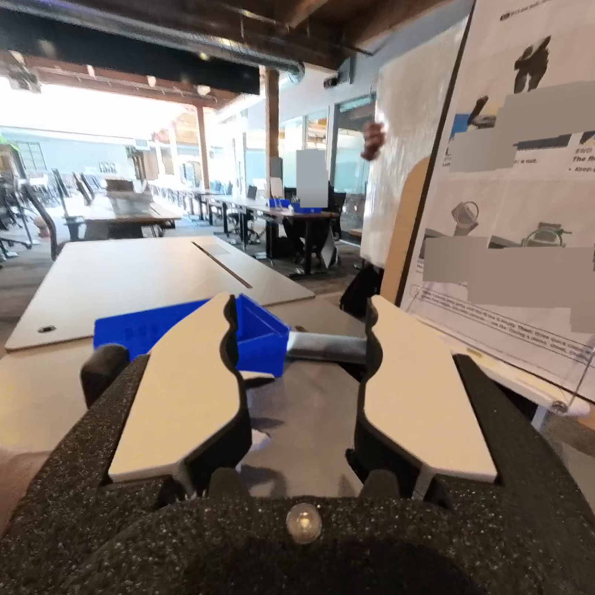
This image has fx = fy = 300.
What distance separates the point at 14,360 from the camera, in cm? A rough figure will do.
It's roughly 58 cm from the lens.
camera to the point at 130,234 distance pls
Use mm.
About 2799 mm from the camera.
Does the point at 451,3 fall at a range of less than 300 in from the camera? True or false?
true
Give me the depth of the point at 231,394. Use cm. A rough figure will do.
About 8 cm.
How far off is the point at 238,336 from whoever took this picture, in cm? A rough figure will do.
Depth: 68 cm.
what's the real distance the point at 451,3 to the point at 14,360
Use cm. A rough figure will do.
roughly 531 cm
